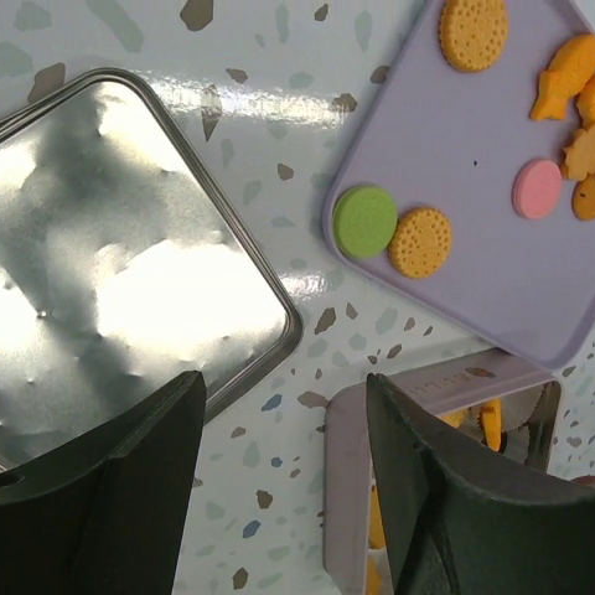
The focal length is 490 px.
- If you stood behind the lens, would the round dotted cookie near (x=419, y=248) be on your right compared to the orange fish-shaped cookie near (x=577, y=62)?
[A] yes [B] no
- B
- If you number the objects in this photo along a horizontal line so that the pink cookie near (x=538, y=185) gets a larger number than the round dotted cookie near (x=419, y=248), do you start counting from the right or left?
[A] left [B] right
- A
